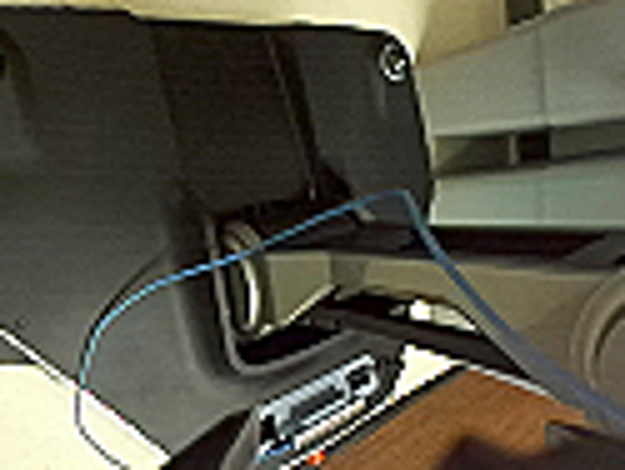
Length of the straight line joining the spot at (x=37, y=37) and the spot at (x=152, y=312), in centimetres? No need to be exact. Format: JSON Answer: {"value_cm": 29}
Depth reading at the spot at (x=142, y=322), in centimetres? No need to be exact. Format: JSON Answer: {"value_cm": 46}
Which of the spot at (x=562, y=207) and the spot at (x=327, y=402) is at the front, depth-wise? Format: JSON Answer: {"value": "spot at (x=327, y=402)"}
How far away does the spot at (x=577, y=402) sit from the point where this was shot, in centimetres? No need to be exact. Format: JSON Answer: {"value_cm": 21}
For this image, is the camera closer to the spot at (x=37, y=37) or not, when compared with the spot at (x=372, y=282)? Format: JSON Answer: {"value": false}
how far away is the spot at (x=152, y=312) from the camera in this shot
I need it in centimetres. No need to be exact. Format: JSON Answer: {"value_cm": 47}
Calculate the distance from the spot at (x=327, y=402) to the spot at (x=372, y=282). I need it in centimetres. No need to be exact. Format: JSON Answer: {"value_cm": 29}
